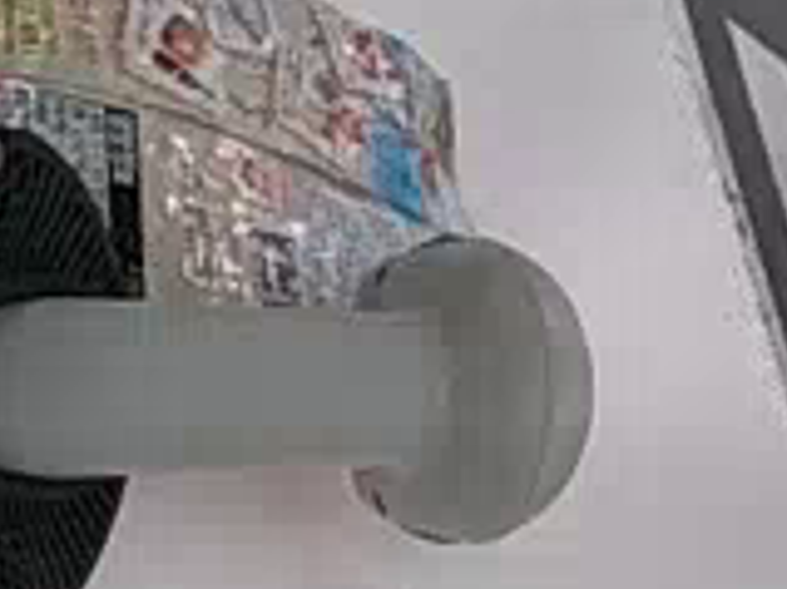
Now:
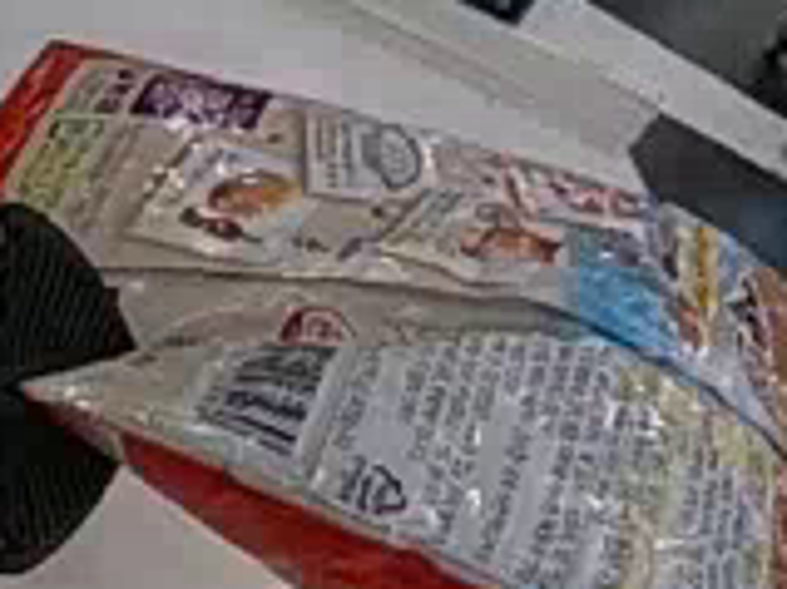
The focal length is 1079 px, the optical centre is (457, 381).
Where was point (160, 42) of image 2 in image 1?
out of view
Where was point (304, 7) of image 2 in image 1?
out of view
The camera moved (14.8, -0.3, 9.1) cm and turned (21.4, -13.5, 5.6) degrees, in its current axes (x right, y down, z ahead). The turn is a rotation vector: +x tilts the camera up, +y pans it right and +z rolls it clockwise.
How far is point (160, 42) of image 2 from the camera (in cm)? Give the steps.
Match in image 1: out of view, so can't triangulate
Estimated depth ≈ 54.3 cm
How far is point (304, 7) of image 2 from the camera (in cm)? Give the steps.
Match in image 1: out of view, so can't triangulate
Estimated depth ≈ 65.8 cm
